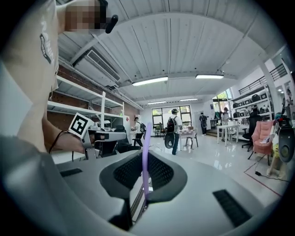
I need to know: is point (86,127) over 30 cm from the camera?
no

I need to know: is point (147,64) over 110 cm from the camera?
yes

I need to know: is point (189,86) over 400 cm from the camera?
no

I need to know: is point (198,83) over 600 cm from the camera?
no

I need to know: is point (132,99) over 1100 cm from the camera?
no

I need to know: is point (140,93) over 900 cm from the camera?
no

